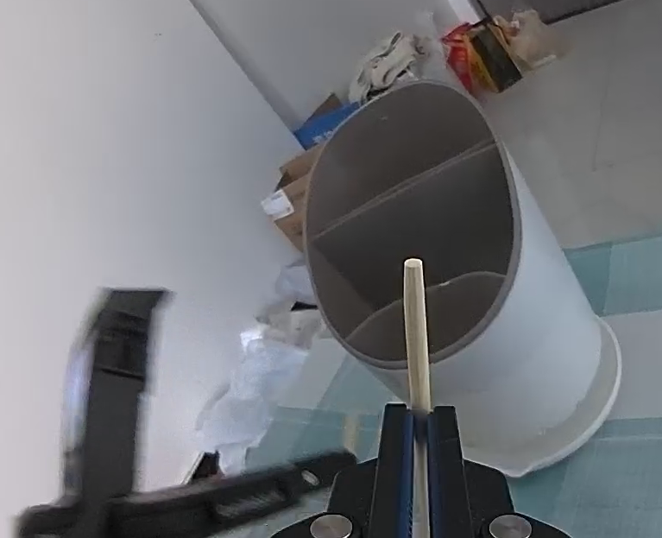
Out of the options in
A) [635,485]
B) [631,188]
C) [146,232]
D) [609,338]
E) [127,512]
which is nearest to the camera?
[127,512]

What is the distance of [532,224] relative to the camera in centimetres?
20.0

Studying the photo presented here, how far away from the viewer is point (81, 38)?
3.549 ft

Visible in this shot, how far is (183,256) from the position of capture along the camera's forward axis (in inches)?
47.73

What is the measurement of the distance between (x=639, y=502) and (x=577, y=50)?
195.7 cm

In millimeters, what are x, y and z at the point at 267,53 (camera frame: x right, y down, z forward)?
(-209, -642, 1508)

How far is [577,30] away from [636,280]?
2.066 metres

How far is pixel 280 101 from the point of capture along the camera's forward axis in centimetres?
152.5

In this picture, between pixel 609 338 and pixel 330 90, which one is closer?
pixel 609 338

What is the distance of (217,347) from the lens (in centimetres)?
123.4

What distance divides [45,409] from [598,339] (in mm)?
1029

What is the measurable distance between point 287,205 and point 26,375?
72.0 cm

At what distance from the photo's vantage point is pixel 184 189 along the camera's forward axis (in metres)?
1.241

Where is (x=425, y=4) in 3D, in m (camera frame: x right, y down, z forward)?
(0.384, -1.196, 2.167)

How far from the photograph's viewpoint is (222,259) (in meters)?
1.283

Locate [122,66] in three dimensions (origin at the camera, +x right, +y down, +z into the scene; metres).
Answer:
(-0.519, -0.479, 1.152)

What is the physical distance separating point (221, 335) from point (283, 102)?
28.32 inches

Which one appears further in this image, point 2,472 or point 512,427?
point 2,472

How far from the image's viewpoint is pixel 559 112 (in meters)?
1.458

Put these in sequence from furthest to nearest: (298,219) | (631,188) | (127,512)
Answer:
(298,219), (631,188), (127,512)

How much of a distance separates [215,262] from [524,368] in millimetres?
1125

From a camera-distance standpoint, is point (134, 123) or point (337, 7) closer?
point (134, 123)

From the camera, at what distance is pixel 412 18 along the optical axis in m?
2.077
